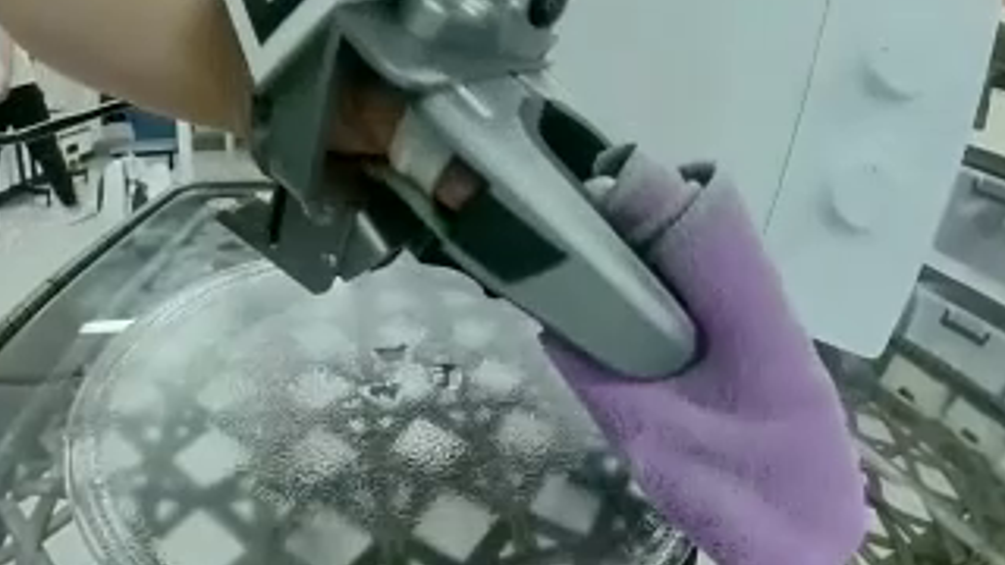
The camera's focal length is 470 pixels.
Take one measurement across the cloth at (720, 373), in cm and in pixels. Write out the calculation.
Real span: about 6.5 cm
Edges: (605, 432), (801, 332)
Apparent span = sqrt((801 - 605)^2 + (432 - 332)^2) = 220 px
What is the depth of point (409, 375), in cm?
22.4
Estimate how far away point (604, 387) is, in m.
0.143
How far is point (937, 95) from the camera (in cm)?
19.2
